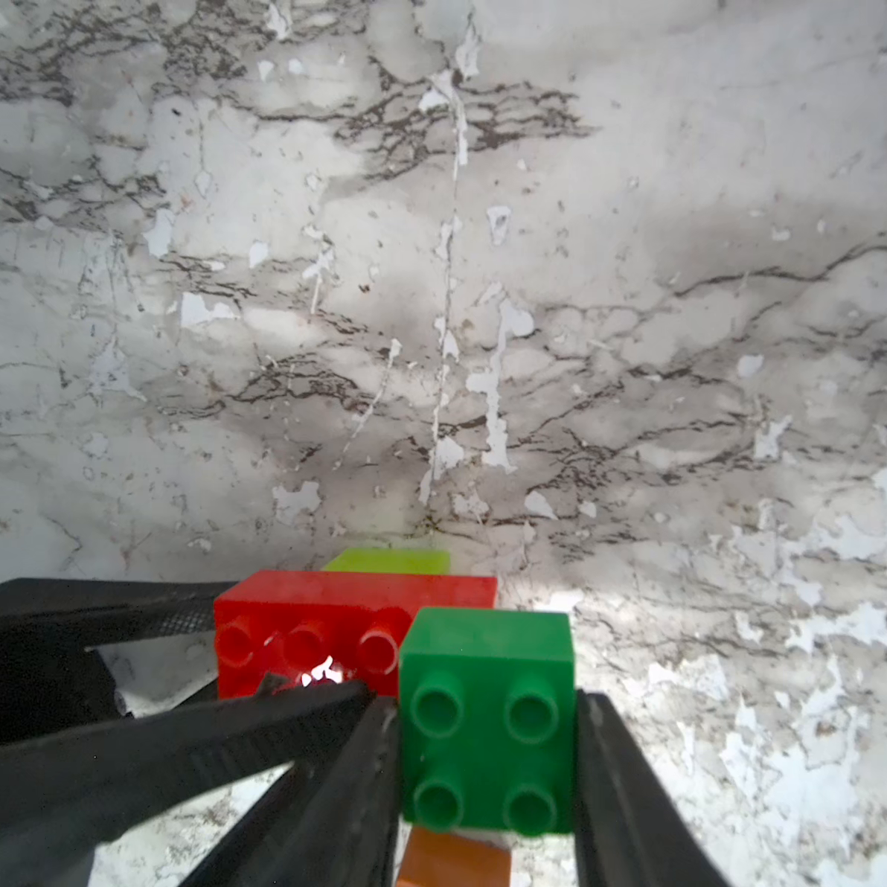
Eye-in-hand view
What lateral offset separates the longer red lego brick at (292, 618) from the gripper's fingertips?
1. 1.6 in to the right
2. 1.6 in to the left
2
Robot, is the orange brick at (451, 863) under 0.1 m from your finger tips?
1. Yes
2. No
1
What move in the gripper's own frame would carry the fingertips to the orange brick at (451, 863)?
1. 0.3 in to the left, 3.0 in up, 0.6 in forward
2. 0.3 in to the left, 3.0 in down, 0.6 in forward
2
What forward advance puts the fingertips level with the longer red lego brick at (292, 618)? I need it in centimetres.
1.9 cm.
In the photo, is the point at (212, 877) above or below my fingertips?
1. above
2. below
2
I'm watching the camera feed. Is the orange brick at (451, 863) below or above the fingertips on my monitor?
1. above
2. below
2
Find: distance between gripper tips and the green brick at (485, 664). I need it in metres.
0.020 m.
